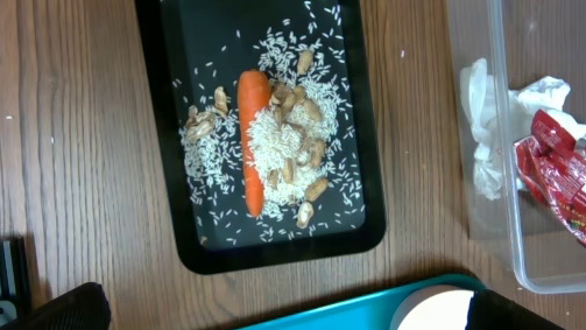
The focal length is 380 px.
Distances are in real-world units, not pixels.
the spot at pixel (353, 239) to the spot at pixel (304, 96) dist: 14.6 cm
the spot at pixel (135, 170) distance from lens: 36.3 cm
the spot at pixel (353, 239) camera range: 37.1 cm
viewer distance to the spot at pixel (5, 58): 35.1 cm
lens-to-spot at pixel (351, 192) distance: 36.9 cm
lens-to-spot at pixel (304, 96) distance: 35.4 cm
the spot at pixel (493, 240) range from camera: 35.7 cm
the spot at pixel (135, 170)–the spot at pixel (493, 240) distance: 34.8 cm
